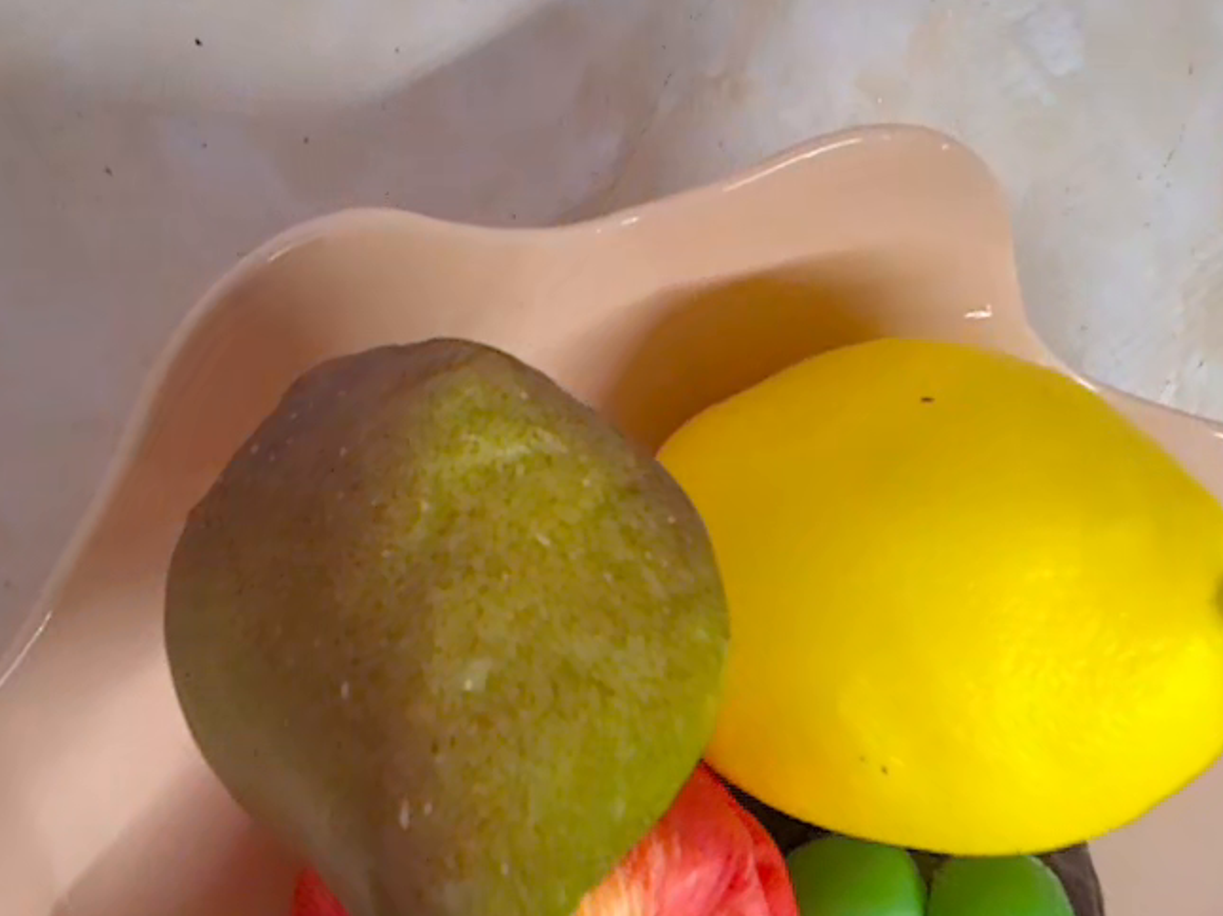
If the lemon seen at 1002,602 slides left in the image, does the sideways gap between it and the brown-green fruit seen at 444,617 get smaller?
Yes.

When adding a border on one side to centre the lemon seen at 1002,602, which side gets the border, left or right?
Right.

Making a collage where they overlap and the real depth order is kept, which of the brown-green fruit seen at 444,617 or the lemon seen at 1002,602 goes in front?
The brown-green fruit.

